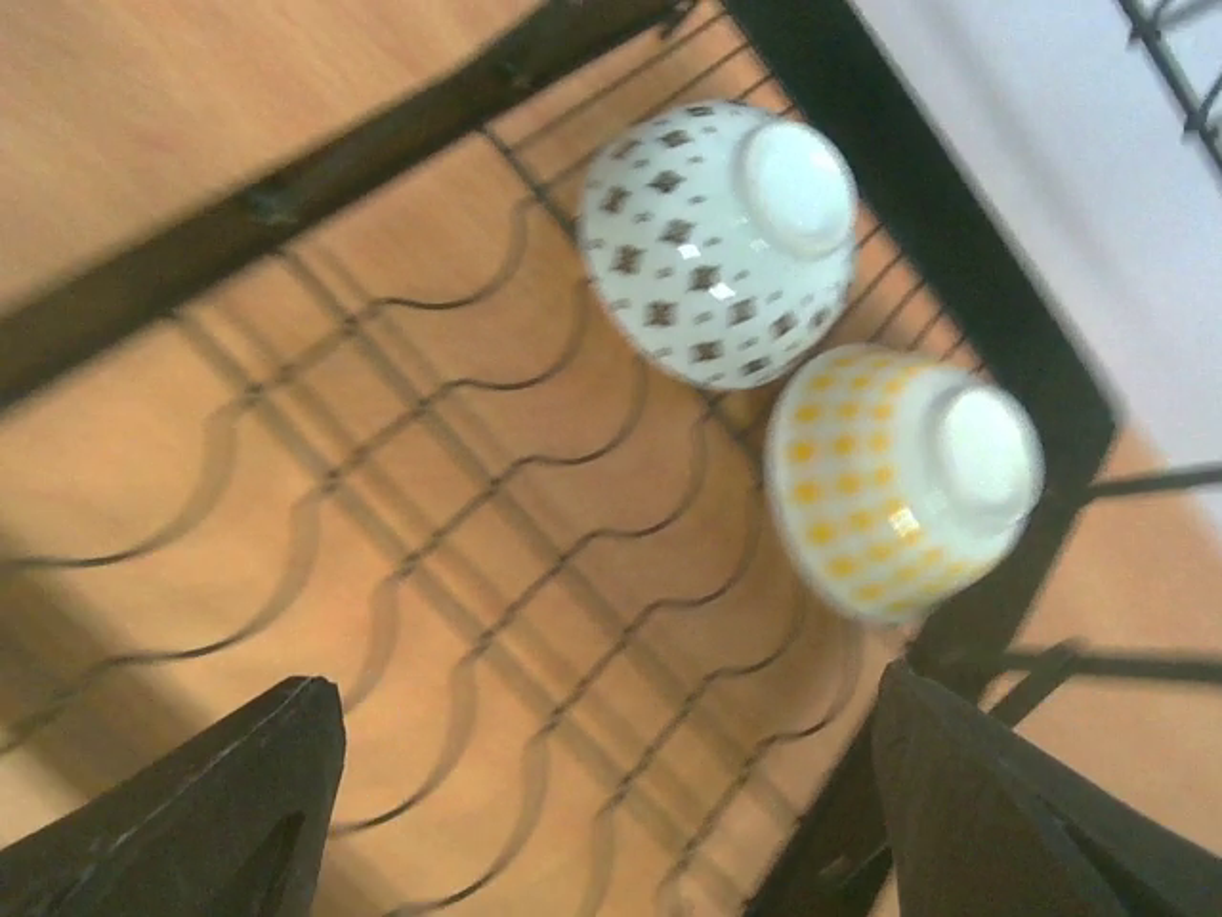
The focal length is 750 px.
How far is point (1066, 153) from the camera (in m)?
0.39
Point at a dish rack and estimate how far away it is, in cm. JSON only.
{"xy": [527, 530], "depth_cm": 28.0}
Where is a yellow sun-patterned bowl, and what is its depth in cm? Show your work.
Location: (902, 463)
Endpoints: (770, 429), (1013, 544)
Apparent size = sqrt((1013 - 770)**2 + (544 - 429)**2) = 269 px
Actual size ~ 10.3 cm
Distance = focal length * actual size / apparent size = 750 * 10.3 / 269 = 28.7 cm
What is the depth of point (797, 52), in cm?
33.8
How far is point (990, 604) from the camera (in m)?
0.30
